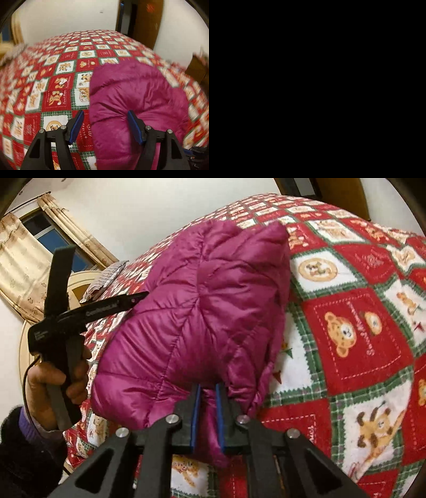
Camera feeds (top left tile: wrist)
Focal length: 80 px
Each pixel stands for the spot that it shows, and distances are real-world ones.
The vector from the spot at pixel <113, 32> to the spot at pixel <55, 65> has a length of 86.8 centimeters.
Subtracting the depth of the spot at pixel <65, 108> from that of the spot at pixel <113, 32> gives 63.3 centimeters.
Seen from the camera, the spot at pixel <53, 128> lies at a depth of 15.5 centimeters.
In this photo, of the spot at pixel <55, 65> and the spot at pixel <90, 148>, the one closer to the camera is the spot at pixel <90, 148>.
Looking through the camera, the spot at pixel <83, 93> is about 23.8 centimeters away.
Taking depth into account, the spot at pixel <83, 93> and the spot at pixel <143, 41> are 234.4 centimeters apart.
